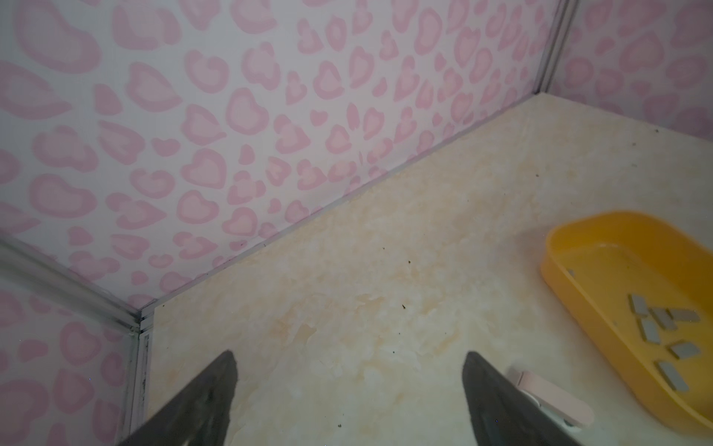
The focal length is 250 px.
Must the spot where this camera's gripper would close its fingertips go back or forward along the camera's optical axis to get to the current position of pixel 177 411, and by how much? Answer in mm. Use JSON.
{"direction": "back", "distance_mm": 28}

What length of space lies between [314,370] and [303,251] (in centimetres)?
21.8

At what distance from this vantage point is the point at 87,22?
300 mm

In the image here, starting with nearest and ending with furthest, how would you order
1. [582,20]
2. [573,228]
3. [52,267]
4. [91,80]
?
[91,80] < [573,228] < [52,267] < [582,20]

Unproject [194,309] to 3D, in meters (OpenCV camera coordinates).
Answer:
(-0.303, 0.161, 0.494)

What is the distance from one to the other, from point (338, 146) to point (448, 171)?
0.863ft

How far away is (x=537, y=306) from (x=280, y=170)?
49.5 centimetres

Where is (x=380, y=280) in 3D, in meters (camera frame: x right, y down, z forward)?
(0.059, 0.097, 0.446)

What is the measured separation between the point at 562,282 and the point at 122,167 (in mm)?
670

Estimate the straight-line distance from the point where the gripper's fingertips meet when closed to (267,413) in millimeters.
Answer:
347

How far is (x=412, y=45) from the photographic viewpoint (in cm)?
50.0

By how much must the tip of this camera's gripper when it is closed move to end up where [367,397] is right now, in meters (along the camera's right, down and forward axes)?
(0.029, 0.172, 0.246)

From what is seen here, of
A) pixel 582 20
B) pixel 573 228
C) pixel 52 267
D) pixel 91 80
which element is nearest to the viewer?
pixel 91 80

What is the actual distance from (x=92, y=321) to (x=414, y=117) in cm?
77.5

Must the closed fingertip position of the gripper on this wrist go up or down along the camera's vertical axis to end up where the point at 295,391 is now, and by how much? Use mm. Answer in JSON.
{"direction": "down", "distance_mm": 180}

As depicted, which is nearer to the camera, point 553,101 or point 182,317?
point 182,317

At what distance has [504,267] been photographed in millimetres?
414

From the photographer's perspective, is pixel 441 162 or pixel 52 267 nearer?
pixel 52 267

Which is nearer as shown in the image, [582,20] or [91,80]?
[91,80]

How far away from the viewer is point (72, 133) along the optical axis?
0.346 m

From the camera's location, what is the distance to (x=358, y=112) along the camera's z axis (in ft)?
1.736

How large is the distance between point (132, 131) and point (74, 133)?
0.064m

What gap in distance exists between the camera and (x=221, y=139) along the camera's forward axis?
437 mm

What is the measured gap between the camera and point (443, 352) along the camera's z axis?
355mm

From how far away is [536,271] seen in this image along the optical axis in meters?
0.399

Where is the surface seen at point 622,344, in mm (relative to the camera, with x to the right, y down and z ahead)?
(303, 125, 273)

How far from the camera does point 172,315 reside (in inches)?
19.46
